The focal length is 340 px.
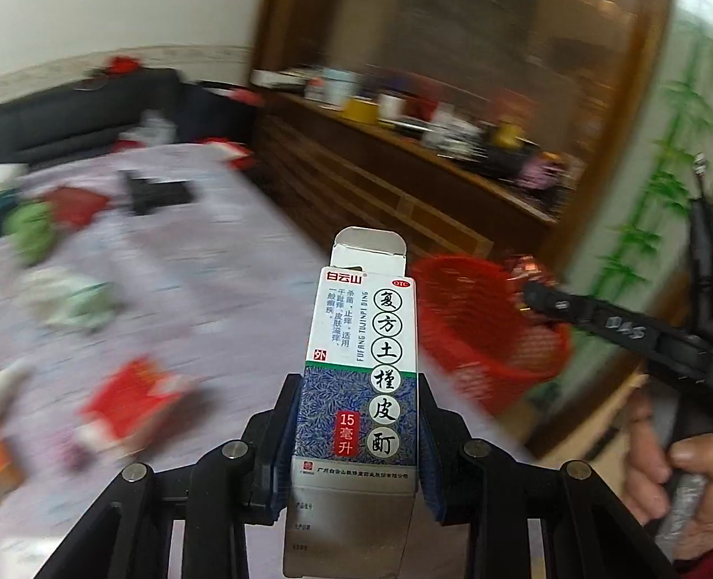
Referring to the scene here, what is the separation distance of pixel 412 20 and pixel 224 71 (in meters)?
1.117

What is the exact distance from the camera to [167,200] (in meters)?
0.444

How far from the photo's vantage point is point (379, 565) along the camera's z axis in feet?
0.245

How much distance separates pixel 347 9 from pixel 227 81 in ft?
2.602

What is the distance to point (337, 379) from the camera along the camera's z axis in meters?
0.097

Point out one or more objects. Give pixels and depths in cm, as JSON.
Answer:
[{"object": "medicine box", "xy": [359, 370], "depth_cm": 10.0}, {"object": "red packet", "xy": [135, 404], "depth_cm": 20.8}, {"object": "bed", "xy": [225, 326], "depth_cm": 30.4}]

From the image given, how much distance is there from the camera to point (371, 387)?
9.7cm

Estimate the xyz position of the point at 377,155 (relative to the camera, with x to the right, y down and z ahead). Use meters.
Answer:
(0.049, -0.320, 0.779)

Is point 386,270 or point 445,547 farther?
point 445,547

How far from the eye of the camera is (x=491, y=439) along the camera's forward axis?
26.5 centimetres

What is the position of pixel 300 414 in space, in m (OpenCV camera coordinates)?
(-0.016, 0.035, 0.090)

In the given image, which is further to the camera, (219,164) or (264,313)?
(219,164)

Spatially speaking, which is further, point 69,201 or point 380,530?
point 69,201

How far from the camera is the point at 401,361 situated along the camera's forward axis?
104mm

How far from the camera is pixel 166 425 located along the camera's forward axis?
0.698 ft

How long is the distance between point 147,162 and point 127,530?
683 mm

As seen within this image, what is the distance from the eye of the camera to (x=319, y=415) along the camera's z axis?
0.295 ft

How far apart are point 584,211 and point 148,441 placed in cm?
67.4
